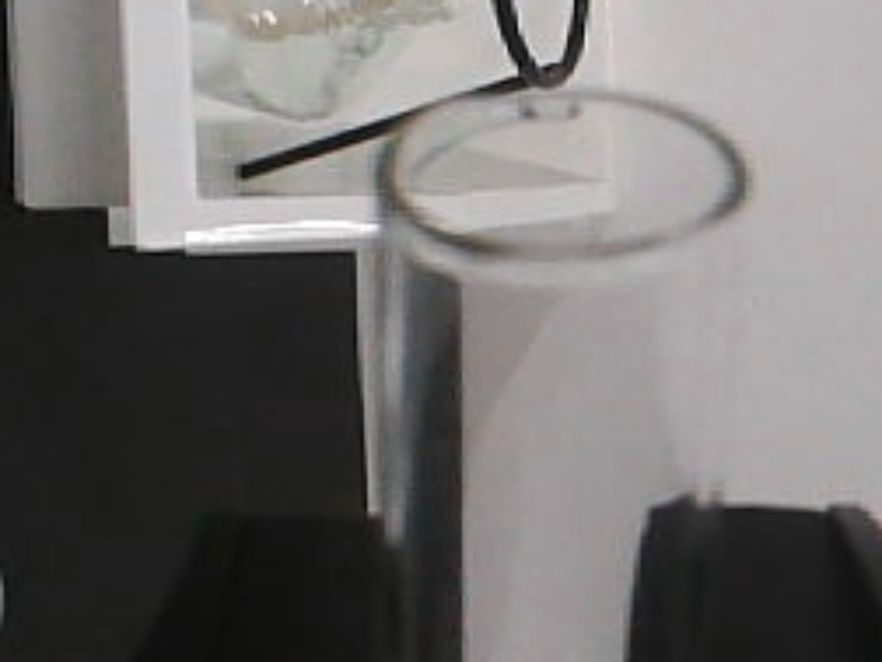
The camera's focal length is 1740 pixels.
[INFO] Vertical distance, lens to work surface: 27.3 centimeters.
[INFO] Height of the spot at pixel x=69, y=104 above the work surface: 2.4 centimeters.
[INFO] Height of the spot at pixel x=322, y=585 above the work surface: 22.8 centimeters.
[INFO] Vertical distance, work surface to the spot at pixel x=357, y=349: 0.0 centimeters.
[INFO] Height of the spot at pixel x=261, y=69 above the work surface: 3.8 centimeters.
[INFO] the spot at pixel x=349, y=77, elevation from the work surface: 5.6 centimeters.
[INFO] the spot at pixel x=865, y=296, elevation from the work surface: 19.4 centimeters.
